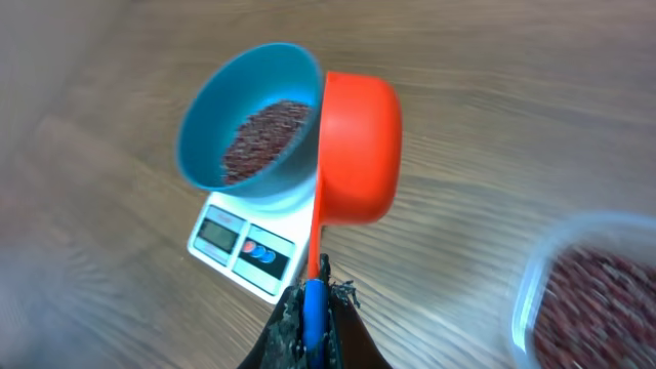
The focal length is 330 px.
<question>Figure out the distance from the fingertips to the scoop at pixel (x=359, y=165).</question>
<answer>1.7 inches</answer>
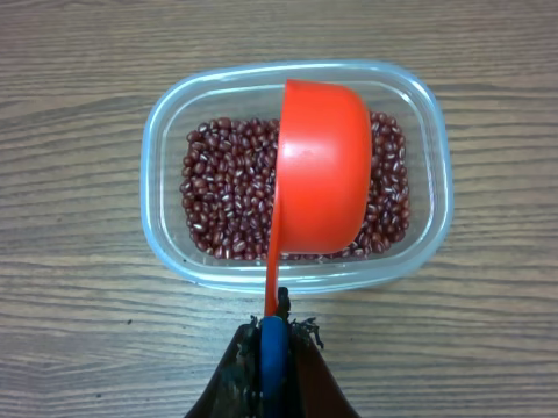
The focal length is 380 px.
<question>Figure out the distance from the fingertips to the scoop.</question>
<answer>2.1 inches</answer>
